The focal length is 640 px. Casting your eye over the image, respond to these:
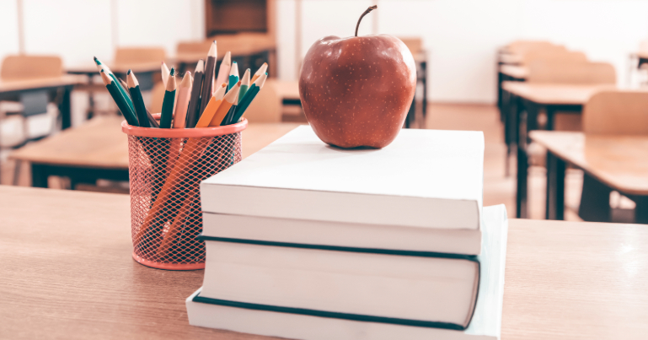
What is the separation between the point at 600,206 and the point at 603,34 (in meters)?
6.70

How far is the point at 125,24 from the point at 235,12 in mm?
2376

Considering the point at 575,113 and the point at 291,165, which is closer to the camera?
the point at 291,165

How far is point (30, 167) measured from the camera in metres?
1.55

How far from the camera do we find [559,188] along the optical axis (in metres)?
1.76

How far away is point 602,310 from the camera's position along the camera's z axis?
47cm

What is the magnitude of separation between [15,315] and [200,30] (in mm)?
7749

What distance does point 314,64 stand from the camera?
1.78 feet

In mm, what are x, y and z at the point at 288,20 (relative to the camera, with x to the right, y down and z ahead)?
(-451, -1896, 8064)

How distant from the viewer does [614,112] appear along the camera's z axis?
191 centimetres

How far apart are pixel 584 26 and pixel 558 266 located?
25.1 feet

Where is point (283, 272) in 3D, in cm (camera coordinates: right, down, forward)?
(-3, 7, 42)

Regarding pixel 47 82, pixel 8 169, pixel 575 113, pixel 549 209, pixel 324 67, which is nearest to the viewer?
pixel 324 67

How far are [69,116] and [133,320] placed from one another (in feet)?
10.7

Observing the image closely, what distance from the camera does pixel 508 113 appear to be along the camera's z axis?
429cm

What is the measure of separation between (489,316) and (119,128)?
65.0 inches

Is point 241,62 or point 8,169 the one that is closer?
point 8,169

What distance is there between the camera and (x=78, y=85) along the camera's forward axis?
4286mm

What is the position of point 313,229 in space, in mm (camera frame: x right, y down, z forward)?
(-6, 37, 410)

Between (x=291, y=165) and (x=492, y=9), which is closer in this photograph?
(x=291, y=165)

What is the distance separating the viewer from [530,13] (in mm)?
7455

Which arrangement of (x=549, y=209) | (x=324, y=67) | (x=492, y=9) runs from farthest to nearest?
1. (x=492, y=9)
2. (x=549, y=209)
3. (x=324, y=67)

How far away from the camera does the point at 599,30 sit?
7.40 metres
